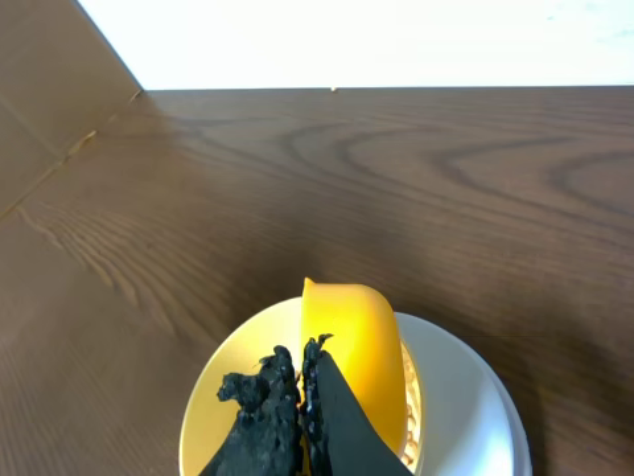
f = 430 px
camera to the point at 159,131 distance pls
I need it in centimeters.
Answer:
69.5 centimeters.
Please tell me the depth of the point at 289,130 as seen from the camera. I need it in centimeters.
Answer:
Around 52.1 centimeters.
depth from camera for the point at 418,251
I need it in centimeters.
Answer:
Around 32.8 centimeters.
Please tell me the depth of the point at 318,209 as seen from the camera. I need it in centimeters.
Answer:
40.3 centimeters, roughly.
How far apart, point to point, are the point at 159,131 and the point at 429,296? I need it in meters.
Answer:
~0.565 meters
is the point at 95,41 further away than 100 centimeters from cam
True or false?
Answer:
False
